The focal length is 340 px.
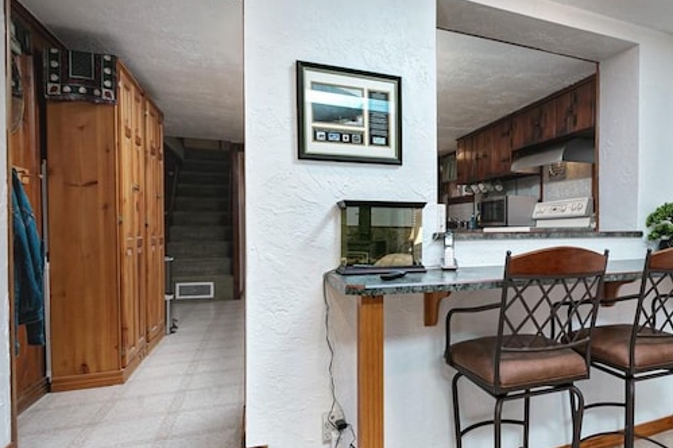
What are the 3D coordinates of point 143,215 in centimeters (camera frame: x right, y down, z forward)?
(-164, -7, 290)

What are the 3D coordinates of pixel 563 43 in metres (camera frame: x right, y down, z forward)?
(1.34, -1.06, 2.06)

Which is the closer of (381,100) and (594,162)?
(381,100)

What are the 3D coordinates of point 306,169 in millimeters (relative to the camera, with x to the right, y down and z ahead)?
(-123, -224, 1421)

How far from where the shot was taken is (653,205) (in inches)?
82.3

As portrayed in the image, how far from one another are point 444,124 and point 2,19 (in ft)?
12.2

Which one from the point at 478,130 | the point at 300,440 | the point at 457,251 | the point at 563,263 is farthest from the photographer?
the point at 478,130

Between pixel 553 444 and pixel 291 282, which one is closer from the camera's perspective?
pixel 291 282

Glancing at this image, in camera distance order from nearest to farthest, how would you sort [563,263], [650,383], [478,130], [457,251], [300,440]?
[563,263] → [300,440] → [457,251] → [650,383] → [478,130]

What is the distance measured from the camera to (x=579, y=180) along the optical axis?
2.87m

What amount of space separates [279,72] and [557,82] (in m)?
2.54

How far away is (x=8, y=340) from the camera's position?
4.70ft

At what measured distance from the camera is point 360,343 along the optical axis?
3.79ft

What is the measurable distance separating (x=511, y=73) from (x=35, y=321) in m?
3.45

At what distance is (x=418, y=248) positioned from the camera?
4.98 feet

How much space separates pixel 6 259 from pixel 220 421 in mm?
1266

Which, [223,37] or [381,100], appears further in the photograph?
[223,37]

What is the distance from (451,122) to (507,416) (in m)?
3.09

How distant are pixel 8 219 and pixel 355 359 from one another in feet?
5.33

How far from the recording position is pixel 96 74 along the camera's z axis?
7.37 feet

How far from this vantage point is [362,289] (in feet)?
3.47

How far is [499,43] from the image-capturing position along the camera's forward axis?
2261 mm

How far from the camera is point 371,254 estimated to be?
1.45 m
